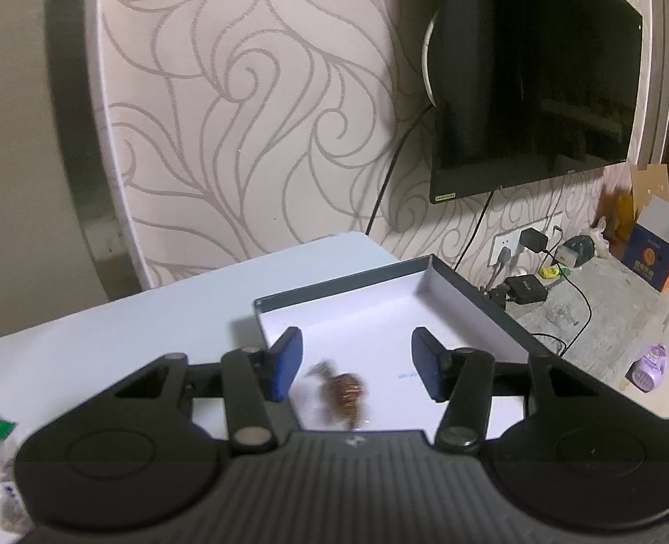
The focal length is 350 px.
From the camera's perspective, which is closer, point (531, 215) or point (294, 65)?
point (294, 65)

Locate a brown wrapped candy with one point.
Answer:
(344, 391)

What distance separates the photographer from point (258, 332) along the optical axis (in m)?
0.31

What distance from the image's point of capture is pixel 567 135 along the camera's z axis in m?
0.63

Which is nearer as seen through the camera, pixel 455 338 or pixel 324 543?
pixel 324 543

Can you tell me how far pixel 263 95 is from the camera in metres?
0.43

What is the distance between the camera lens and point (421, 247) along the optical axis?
70.2 centimetres

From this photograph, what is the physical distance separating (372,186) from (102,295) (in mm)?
458

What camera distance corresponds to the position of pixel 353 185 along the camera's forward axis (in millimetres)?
564

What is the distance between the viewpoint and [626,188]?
1131 mm

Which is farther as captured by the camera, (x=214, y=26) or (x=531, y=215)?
(x=531, y=215)

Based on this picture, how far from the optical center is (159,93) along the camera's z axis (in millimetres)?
366

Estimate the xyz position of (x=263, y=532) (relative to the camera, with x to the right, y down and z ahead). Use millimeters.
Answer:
(-11, 38, 40)

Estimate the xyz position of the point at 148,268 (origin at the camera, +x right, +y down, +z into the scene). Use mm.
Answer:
(-280, -2, 476)

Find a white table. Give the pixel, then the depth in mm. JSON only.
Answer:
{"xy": [114, 318], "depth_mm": 322}

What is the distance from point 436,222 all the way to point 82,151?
62.6cm

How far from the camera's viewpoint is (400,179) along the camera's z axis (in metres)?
0.59

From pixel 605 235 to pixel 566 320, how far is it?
59.7 cm

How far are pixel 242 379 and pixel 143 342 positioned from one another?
0.866 ft
